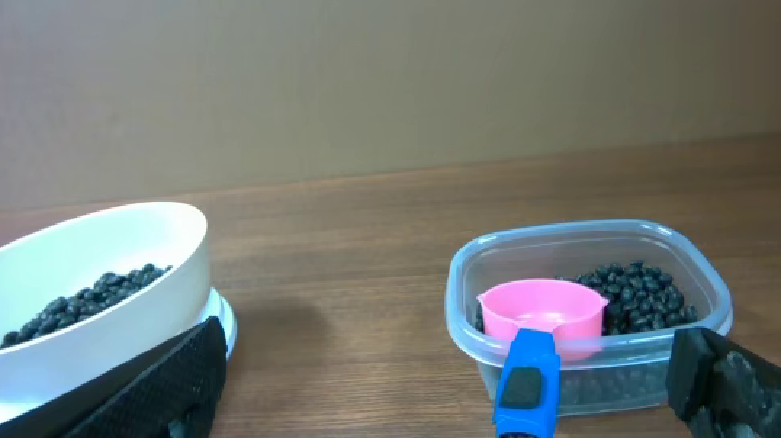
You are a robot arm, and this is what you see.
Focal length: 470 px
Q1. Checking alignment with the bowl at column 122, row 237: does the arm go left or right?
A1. Left.

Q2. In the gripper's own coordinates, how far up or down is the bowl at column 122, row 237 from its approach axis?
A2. Down by 134 millimeters.

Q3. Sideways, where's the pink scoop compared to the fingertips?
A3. Right by 65 millimeters.

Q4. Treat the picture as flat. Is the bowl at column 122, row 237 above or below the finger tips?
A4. Above.

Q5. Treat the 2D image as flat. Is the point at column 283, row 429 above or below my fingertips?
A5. Below.

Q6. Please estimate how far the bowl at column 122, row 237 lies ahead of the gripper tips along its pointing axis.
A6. 255 millimeters.

